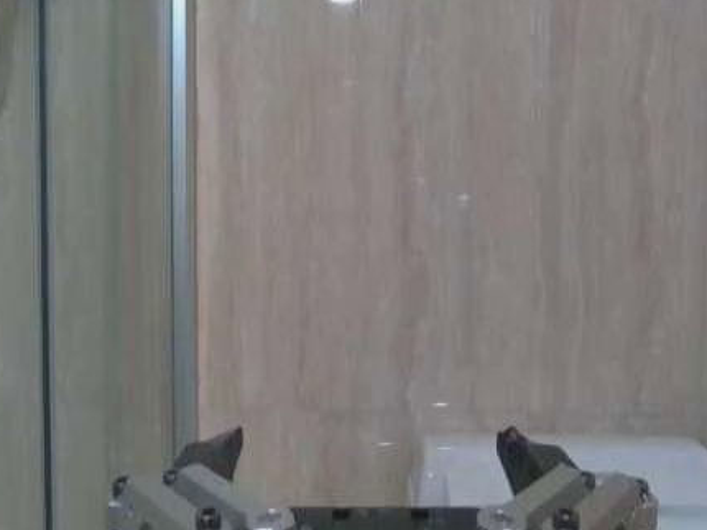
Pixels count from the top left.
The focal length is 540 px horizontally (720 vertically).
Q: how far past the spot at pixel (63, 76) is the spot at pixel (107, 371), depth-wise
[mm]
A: Around 107mm, I think.
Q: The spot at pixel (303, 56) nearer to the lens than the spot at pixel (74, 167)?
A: No
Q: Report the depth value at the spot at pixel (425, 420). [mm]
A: Looks like 866mm.
